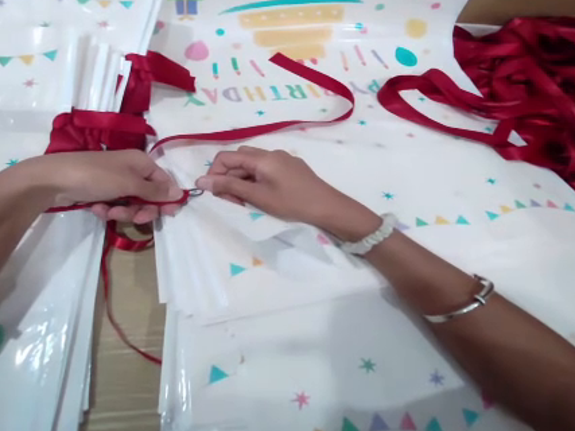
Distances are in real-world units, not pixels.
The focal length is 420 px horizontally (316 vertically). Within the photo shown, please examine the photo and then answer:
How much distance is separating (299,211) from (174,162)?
0.430 feet

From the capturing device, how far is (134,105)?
0.375 m

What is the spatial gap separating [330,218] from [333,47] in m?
0.325

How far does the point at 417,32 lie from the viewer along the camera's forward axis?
0.513 meters

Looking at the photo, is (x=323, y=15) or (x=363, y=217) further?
(x=323, y=15)

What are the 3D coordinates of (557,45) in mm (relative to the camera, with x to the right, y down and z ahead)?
(326, -271, 496)

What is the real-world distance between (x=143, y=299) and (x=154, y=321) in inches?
0.89

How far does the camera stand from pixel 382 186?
41.5 centimetres

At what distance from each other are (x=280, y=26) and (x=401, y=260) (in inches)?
14.88

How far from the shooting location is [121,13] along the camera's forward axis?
0.335 meters

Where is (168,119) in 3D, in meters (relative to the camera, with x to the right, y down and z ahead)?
(-0.120, -0.125, 0.395)

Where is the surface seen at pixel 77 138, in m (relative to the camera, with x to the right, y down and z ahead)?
(-0.168, -0.079, 0.313)

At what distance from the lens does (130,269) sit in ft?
1.197

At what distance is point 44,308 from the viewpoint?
0.313 m

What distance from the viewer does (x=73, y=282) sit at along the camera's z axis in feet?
1.066

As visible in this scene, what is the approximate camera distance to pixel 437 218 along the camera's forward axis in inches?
16.05

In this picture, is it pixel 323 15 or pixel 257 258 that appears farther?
pixel 323 15

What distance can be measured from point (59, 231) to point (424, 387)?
0.980 ft

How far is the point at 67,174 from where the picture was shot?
25.6cm

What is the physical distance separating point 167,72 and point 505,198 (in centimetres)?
37.9
